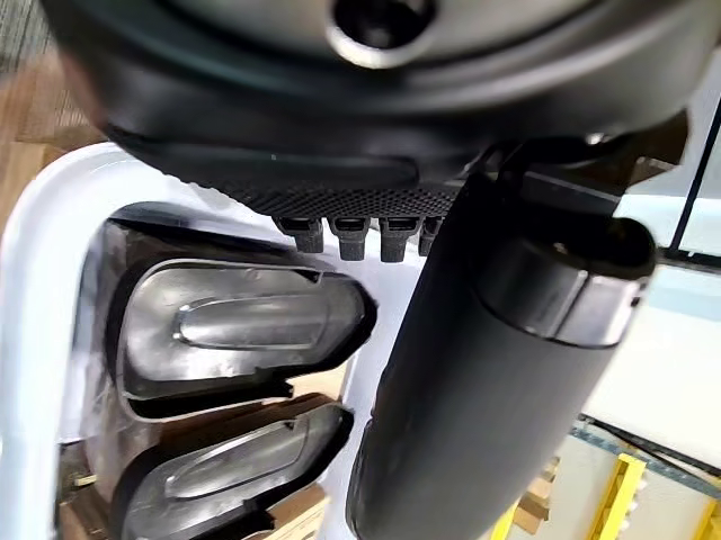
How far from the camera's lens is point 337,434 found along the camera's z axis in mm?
474

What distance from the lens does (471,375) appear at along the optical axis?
6.1cm

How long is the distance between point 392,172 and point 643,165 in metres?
0.038

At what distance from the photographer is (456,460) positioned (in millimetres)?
69

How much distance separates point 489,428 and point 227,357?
0.303 m

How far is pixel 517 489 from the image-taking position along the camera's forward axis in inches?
2.91

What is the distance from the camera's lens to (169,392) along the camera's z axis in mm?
284

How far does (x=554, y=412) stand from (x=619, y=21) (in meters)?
0.058

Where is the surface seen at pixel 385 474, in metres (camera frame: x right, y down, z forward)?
(0.002, 0.042, 0.077)

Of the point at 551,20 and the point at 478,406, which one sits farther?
the point at 478,406

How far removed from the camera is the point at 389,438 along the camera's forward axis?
7.4 cm

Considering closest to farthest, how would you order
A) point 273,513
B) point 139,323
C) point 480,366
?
point 480,366 < point 139,323 < point 273,513

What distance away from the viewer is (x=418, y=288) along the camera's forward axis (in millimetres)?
69

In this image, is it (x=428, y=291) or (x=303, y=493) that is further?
(x=303, y=493)

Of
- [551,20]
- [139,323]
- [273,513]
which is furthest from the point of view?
[273,513]

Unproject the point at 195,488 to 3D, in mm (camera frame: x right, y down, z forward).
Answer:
(-168, 187, 314)

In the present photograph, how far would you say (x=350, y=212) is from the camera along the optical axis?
9.7 centimetres

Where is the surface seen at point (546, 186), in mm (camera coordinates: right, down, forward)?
(27, -16, 55)

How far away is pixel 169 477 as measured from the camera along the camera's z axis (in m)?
0.292

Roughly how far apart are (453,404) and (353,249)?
0.116m

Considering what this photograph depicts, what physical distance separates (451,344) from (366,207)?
4.8 centimetres

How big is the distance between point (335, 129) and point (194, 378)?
0.307 metres

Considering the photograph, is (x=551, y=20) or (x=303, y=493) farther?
(x=303, y=493)
